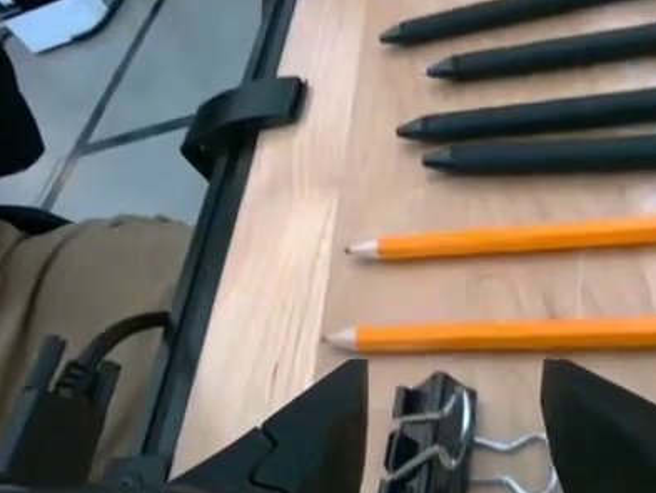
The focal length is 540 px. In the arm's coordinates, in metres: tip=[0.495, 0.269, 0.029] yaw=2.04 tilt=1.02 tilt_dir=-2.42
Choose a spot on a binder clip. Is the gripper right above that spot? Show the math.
Binder clip: at (433, 450)
Going straight down, the gripper lands at: (491, 432)
Error right in the picture ≈ -0.011 m
Error up in the picture ≈ -0.007 m
Picture right, in the arm's axes = (cos(yaw), sin(yaw)) = (cos(2.04), sin(2.04)) = (-0.452, 0.892)
Picture up, in the arm's axes = (-sin(yaw), cos(yaw)) = (-0.892, -0.452)
Move = error right × picture right + error up × picture up = -0.011 × (-0.452, 0.892) + (-0.007) × (-0.892, -0.452) = (0.011, -0.007) m
Goal = tip + move = (0.495, 0.269) + (0.011, -0.007) = (0.506, 0.262) m
Length of the move = √(0.011² + (-0.007)²) = 0.013 m
Lined up (within 0.02 m)? 0.013 < 0.02, so yes
